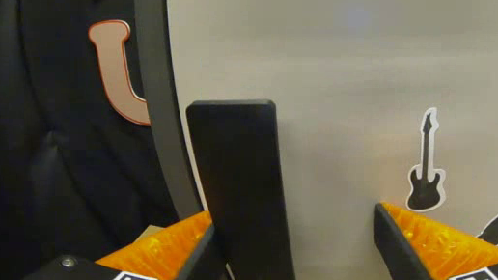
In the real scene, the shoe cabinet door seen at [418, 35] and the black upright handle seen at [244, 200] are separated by 3.8 inches, point to point.
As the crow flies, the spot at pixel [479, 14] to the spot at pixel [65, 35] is 33.8 inches.
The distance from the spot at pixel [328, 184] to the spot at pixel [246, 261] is 2.2 inches.
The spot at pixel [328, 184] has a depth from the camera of 5.3 inches.
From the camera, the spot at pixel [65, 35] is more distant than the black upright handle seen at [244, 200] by 22.2 inches.
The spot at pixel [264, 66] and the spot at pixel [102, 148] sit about 31.5 inches from each other.
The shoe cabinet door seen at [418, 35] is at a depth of 3.9 inches.
